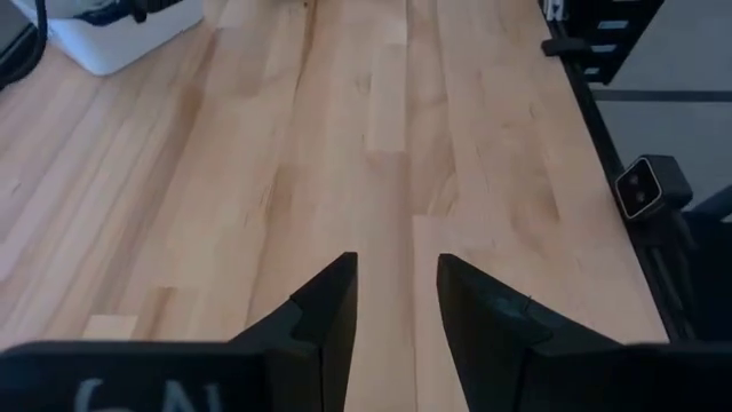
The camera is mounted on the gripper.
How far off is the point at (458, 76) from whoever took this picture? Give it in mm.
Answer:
Roughly 472 mm
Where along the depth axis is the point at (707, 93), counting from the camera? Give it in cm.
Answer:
Roughly 164.0 cm
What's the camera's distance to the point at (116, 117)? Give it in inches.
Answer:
Roughly 17.7 in
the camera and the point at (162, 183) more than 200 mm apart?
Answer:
Yes
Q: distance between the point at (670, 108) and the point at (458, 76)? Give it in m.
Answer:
Roughly 1.669 m
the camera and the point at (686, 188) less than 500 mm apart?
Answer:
Yes
